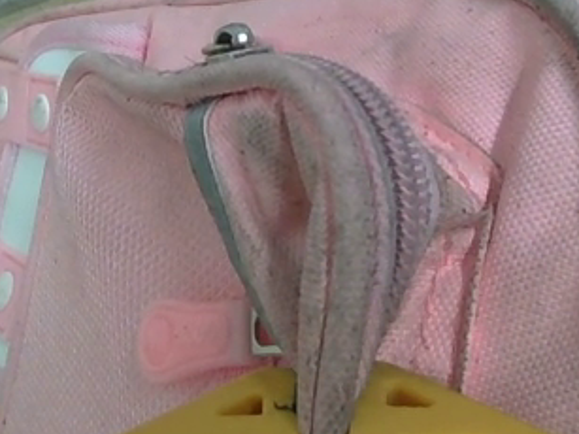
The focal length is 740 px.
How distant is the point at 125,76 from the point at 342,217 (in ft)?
0.21

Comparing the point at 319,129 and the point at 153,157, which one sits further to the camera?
the point at 153,157

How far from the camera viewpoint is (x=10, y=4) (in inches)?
18.24

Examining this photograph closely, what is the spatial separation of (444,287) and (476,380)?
12 mm

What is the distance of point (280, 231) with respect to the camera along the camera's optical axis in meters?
0.10

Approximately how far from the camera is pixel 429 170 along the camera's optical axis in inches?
3.46

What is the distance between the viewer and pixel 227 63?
10.6 cm

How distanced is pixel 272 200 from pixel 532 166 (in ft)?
0.12

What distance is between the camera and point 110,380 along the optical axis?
0.13 metres

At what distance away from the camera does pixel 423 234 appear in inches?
3.38

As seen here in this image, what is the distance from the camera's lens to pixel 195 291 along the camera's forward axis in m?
0.13

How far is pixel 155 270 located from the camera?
0.427 ft

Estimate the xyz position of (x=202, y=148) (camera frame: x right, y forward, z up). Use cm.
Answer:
(-1.2, 10.5, 1.0)

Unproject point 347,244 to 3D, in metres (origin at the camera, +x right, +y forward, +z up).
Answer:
(0.006, 0.079, -0.003)

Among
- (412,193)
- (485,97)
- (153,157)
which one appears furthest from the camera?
(153,157)

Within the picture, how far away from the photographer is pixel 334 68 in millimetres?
94

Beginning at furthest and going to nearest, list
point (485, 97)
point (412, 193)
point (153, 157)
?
point (153, 157), point (485, 97), point (412, 193)

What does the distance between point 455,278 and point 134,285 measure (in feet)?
0.20

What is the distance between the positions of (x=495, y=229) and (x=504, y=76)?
0.081 feet

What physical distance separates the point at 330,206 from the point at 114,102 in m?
0.07

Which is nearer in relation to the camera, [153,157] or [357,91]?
[357,91]

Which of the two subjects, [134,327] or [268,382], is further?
[134,327]

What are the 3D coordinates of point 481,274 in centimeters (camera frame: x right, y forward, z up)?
(2.5, 9.7, -0.7)
